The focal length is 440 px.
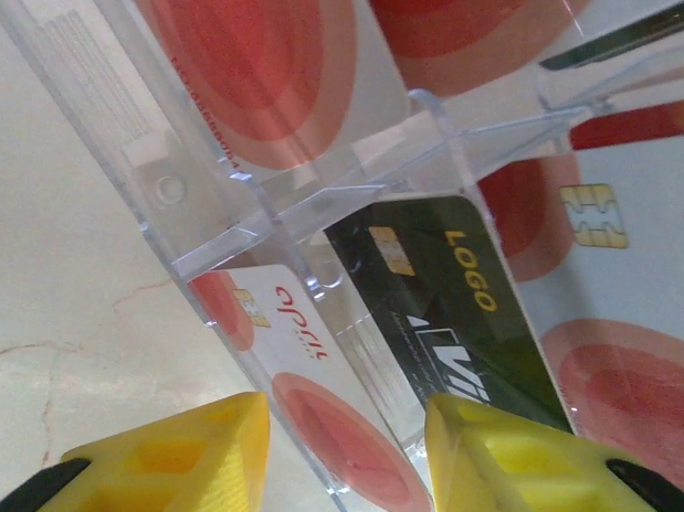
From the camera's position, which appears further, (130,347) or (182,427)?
(130,347)

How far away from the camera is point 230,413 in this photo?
0.081 m

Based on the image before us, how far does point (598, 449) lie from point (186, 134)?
0.373 ft

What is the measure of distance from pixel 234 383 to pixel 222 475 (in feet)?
0.241

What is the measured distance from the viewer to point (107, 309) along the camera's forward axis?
0.120m

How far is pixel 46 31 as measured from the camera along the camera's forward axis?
4.08 inches

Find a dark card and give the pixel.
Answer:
[455, 313]

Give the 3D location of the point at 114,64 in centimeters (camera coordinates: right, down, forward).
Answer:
(-5.7, -4.8, 10.8)

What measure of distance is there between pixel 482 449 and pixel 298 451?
0.093 m

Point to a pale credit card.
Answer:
(312, 369)

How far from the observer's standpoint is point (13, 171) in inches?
4.26

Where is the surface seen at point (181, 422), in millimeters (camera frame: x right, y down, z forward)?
(-28, 29, 76)

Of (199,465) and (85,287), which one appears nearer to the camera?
(199,465)

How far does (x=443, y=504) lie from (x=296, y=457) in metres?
0.075

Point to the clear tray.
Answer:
[157,137]

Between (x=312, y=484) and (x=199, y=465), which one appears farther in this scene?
(x=312, y=484)

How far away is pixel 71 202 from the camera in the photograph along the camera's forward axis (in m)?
0.113

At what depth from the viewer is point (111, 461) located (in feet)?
0.210

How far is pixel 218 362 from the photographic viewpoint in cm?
13.1

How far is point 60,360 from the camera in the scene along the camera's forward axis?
12.0 centimetres
